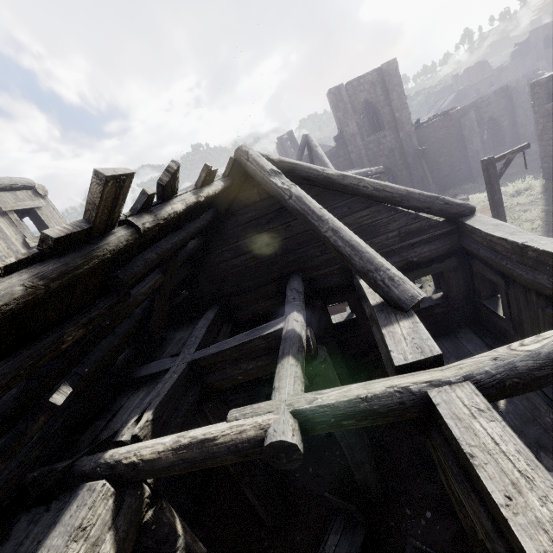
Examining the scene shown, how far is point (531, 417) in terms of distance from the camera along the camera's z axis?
4.93 meters

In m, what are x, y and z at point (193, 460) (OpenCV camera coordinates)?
(-0.92, 2.06, 3.09)

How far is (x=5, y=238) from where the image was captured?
803cm

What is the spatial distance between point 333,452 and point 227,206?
7.34m

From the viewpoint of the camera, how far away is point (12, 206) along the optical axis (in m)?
8.45

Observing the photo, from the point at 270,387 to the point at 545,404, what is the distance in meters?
6.01

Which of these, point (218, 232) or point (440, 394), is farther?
point (218, 232)

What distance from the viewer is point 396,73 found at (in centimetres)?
2352

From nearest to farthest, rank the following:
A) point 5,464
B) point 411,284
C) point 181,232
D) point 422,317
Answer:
point 5,464
point 411,284
point 181,232
point 422,317

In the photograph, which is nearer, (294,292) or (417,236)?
(294,292)

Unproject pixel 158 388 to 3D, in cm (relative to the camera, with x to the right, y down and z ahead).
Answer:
(-200, 189, 468)

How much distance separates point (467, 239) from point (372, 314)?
3.38m

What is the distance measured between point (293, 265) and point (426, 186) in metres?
25.1

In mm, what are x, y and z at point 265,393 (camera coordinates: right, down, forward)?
(-312, 3378, 7977)

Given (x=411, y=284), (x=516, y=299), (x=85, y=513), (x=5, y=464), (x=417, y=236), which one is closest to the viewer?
(x=5, y=464)

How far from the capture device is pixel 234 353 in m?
5.01

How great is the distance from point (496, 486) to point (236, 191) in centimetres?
621

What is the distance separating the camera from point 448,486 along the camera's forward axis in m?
3.35

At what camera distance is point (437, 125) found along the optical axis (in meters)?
25.1

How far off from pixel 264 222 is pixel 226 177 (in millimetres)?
1356

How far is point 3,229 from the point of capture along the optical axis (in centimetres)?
806

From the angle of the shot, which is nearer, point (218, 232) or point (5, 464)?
point (5, 464)

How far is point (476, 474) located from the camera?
1958mm
